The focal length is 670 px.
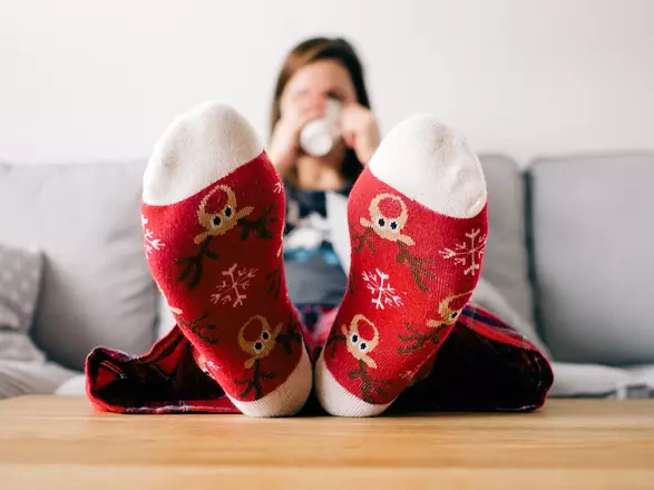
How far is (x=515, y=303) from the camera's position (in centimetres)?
119

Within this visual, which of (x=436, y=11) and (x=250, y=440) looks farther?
(x=436, y=11)

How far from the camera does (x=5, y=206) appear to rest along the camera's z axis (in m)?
1.18

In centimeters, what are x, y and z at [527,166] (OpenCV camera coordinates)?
(42, -16, 139)

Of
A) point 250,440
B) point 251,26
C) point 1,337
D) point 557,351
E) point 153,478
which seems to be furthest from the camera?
point 251,26

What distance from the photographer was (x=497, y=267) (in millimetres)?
1197

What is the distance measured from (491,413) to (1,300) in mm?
779

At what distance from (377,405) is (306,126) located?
0.60 m

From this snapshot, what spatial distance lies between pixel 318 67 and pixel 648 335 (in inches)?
29.4

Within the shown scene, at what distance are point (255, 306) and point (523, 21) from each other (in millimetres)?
1209

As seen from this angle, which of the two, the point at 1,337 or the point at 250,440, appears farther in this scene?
the point at 1,337

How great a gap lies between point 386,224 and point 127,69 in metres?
1.15

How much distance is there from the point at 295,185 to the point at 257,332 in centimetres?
62

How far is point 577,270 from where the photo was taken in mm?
1219

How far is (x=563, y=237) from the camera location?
4.10 feet

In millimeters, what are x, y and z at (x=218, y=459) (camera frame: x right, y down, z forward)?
(-58, 114, 354)

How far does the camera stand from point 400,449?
38 cm

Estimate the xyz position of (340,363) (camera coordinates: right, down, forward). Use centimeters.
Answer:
(1, 10, 55)

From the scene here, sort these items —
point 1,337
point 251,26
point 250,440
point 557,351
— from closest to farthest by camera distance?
point 250,440, point 1,337, point 557,351, point 251,26

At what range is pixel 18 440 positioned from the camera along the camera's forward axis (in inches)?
16.5

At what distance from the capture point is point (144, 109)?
4.80 ft

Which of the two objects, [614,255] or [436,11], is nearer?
[614,255]

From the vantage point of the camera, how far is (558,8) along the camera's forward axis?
1481 mm
